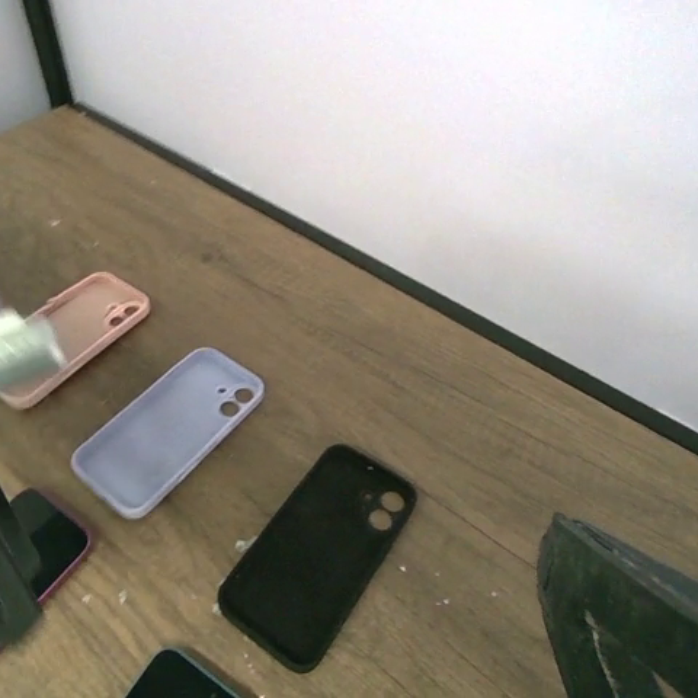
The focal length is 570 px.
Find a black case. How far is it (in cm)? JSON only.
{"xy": [291, 592], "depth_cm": 37.0}
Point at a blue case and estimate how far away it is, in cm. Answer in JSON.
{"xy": [153, 444], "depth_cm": 44.0}
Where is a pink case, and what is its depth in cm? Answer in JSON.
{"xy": [90, 313], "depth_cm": 52.9}
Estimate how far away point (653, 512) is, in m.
0.41
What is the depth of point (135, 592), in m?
0.37
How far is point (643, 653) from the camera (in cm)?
7.0
